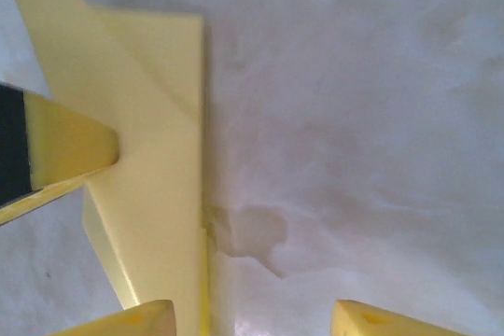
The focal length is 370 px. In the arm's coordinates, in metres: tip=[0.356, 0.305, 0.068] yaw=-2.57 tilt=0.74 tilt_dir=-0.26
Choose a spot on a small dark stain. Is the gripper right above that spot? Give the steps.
Small dark stain: pixel (257, 232)
Going straight down, the gripper lands at: (333, 278)
Gap right in the picture ≈ -0.035 m
Gap up in the picture ≈ 0.016 m
Picture right, in the arm's axes = (cos(yaw), sin(yaw)) = (cos(-2.57), sin(-2.57)) = (-0.841, -0.541)
Picture up, in the arm's axes = (-sin(yaw), cos(yaw)) = (0.541, -0.841)
Move = gap right * picture right + gap up * picture up = -0.035 * (-0.841, -0.541) + 0.016 * (0.541, -0.841) = (0.038, 0.005) m
Target = tip + move = (0.356, 0.305) + (0.038, 0.005) = (0.394, 0.310) m
Distance to move = sqrt(0.038^2 + 0.005^2) = 0.038 m
Lined up (within 0.02 m)? 0.038 >= 0.02, so no
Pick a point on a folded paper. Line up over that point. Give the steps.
Folded paper: pixel (154, 167)
Going straight down, the gripper lands at: (333, 278)
Gap right in the picture ≈ -0.073 m
Gap up in the picture ≈ 0.046 m
Picture right, in the arm's axes = (cos(yaw), sin(yaw)) = (cos(-2.57), sin(-2.57)) = (-0.841, -0.541)
Picture up, in the arm's axes = (-sin(yaw), cos(yaw)) = (0.541, -0.841)
Move = gap right * picture right + gap up * picture up = -0.073 * (-0.841, -0.541) + 0.046 * (0.541, -0.841) = (0.086, 0.001) m
Target = tip + move = (0.356, 0.305) + (0.086, 0.001) = (0.442, 0.306) m
Distance to move = sqrt(0.086^2 + 0.001^2) = 0.086 m
Lined up before the move (within 0.02 m)? 0.086 >= 0.02, so no
